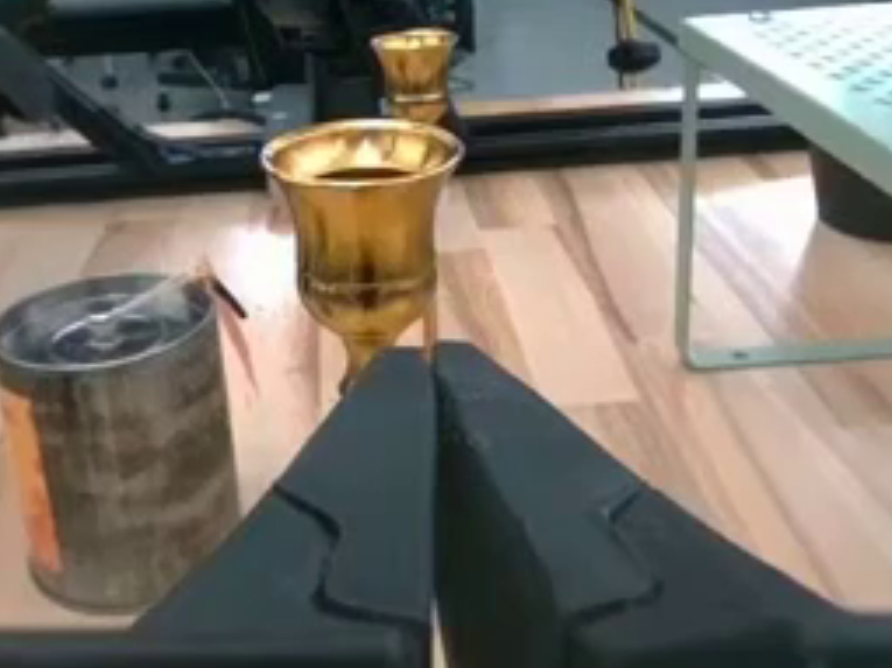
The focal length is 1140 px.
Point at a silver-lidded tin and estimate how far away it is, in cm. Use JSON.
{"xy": [106, 344], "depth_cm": 35.1}
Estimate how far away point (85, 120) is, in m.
0.752
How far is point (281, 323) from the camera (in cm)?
56.7
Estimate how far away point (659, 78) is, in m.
1.351
